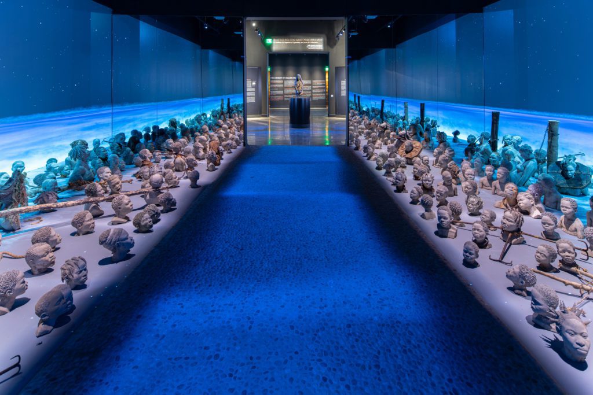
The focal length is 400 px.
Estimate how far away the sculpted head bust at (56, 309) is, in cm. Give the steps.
Endpoints: (35, 332), (73, 296)
Physical size ≈ 25.0 cm
Size in the image = √((73 - 35)² + (332 - 296)²) = 52 px
Distance from the camera = focal length × physical size / size in the image = 400 × 25.0 / 52 = 192.3 cm
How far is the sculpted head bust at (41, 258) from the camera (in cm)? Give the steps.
Endpoints: (33, 244), (47, 271)
Physical size ≈ 19.2 cm
Size in the image = √((47 - 33)² + (271 - 244)²) = 30 px
Distance from the camera = focal length × physical size / size in the image = 400 × 19.2 / 30 = 256.0 cm
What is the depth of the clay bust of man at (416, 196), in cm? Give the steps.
Endpoints: (419, 185), (411, 204)
Physical size ≈ 20.8 cm
Size in the image = √((419 - 411)² + (204 - 185)²) = 21 px
Distance from the camera = focal length × physical size / size in the image = 400 × 20.8 / 21 = 396.2 cm
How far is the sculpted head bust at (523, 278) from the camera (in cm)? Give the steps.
Endpoints: (522, 264), (522, 296)
Physical size ≈ 17.8 cm
Size in the image = 296 - 264 = 32 px
Distance from the camera = focal length × physical size / size in the image = 400 × 17.8 / 32 = 222.5 cm
